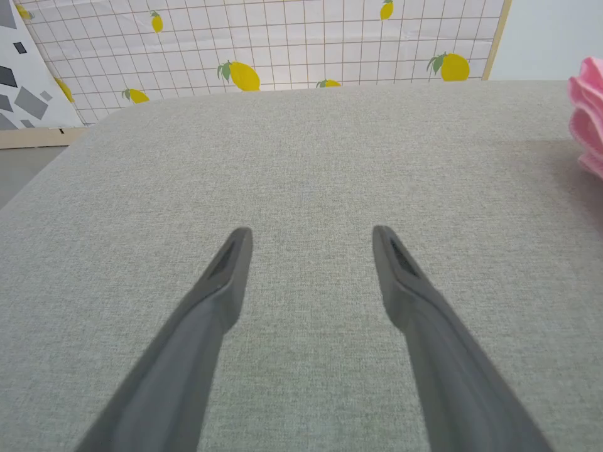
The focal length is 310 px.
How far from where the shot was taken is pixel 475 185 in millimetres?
229

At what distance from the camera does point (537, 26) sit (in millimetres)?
862

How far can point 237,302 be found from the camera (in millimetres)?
87

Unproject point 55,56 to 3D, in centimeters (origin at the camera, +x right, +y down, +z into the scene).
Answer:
(-70.9, -49.0, 83.6)

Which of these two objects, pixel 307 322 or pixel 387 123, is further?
pixel 387 123

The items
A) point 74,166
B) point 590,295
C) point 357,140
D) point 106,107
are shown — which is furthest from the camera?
point 106,107

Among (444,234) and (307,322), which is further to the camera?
(444,234)

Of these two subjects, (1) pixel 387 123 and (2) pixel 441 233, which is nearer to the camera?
(2) pixel 441 233

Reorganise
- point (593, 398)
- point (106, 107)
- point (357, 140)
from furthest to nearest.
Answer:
point (106, 107) > point (357, 140) > point (593, 398)

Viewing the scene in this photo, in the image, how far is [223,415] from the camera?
0.146m

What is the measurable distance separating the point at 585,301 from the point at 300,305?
0.156 m

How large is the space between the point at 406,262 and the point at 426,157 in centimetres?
19.3

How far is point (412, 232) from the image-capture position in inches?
8.02

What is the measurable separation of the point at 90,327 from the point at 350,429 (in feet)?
0.507

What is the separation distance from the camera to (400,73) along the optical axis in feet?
2.777

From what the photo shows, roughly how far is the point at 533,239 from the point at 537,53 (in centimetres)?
108.8

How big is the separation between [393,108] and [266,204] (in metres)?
0.195

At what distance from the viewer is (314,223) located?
215 mm

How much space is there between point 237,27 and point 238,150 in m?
0.673

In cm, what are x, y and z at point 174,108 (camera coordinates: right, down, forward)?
(-16.2, -15.2, 38.7)

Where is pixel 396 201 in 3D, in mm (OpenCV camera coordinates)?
(69, -18, 224)

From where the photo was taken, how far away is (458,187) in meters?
0.228

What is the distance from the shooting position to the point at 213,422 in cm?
14.4
